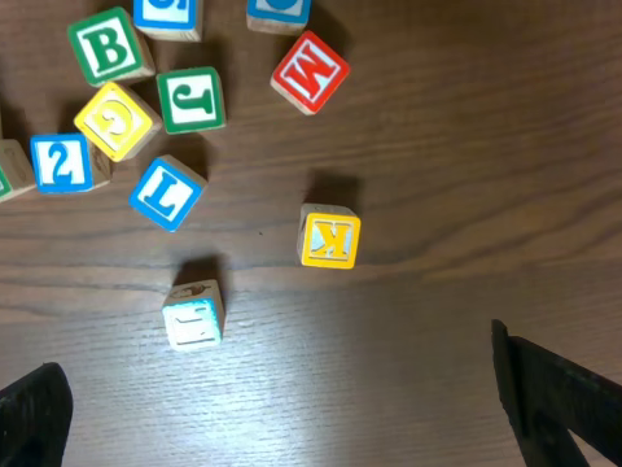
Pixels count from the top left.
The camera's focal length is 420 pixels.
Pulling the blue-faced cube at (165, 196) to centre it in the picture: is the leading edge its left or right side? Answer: right
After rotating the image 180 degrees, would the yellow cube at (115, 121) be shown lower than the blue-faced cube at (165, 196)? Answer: yes
